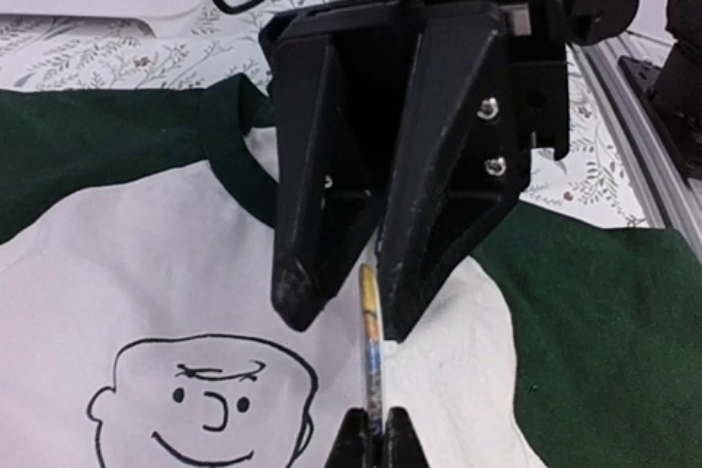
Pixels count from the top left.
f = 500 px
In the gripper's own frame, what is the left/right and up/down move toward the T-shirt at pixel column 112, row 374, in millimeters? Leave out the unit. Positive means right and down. [-107, 58]
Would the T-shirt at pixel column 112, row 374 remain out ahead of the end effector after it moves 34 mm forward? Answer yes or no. Yes
